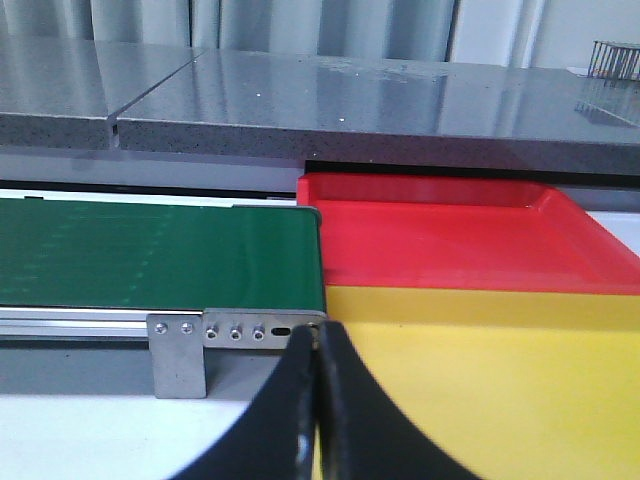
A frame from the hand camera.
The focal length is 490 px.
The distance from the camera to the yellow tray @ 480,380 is 36 centimeters.
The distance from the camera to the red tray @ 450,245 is 54 centimeters.
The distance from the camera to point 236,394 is 34 centimeters.
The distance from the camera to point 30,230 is 38 centimeters.
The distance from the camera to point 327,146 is 58 centimeters.
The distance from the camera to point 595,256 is 51 centimeters.
